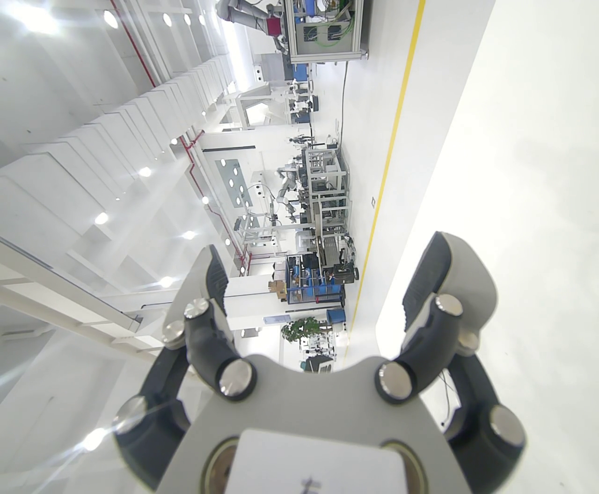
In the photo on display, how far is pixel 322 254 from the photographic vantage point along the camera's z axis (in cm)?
468.8

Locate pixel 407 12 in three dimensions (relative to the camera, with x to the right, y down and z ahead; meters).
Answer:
(0.736, -1.793, 1.710)

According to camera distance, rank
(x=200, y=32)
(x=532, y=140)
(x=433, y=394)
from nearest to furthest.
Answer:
(x=532, y=140)
(x=433, y=394)
(x=200, y=32)

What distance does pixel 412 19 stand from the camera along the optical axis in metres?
1.657

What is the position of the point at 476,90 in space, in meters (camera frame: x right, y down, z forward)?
(0.205, -0.181, 0.269)

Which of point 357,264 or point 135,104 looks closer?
point 135,104

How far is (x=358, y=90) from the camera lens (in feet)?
10.142

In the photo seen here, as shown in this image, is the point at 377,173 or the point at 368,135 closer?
the point at 377,173

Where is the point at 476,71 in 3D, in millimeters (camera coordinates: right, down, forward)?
(203, -204, 267)

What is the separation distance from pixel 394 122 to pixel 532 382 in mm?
2305

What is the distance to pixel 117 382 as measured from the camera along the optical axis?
12.974ft

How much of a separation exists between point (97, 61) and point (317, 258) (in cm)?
485.4

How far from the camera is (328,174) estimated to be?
3985 millimetres

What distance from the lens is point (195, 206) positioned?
511.2 centimetres

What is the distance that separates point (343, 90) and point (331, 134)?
4.750 ft

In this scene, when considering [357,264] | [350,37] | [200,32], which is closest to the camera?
[350,37]

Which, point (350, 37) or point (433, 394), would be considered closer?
point (433, 394)

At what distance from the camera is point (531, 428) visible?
0.227 m

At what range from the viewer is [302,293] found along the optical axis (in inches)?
219.69

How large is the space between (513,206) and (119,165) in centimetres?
366.9

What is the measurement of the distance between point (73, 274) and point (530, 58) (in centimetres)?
440.8

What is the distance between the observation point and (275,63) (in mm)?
3842

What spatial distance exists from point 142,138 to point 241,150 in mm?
2767
